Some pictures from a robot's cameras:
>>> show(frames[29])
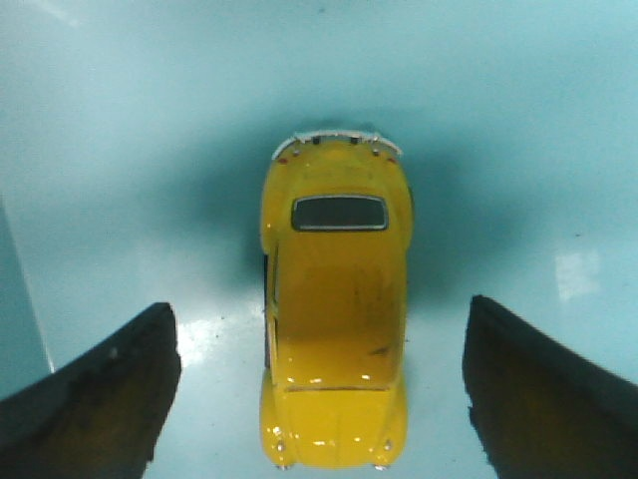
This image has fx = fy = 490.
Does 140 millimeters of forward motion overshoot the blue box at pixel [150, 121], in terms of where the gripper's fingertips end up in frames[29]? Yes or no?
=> yes
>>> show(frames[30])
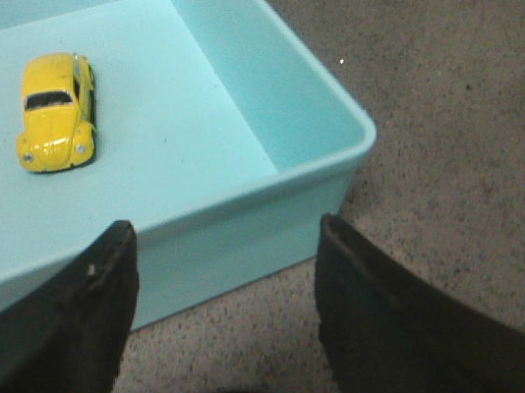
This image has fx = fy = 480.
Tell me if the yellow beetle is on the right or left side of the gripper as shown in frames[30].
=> left
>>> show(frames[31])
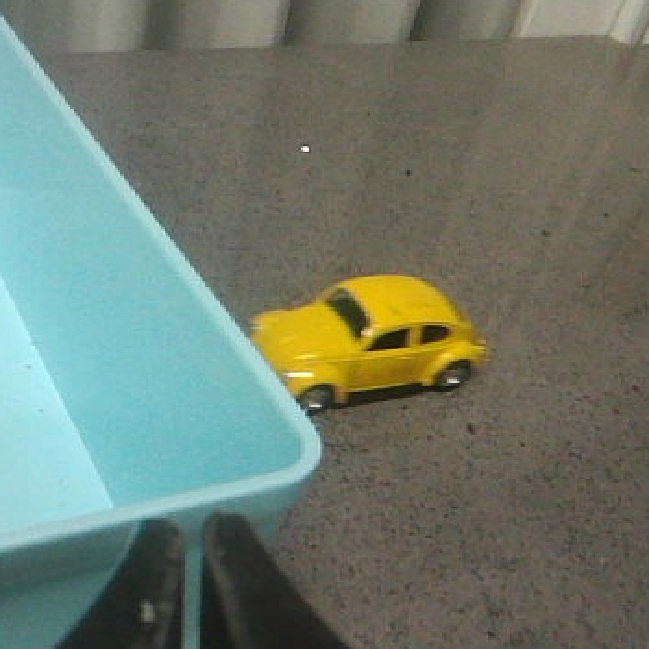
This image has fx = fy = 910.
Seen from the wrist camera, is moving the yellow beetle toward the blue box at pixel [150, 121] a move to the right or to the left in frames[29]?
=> left
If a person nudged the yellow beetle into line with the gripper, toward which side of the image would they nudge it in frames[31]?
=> left
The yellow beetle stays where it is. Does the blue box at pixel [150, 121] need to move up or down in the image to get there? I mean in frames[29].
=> down
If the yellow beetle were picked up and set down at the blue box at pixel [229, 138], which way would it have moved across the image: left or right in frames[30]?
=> right
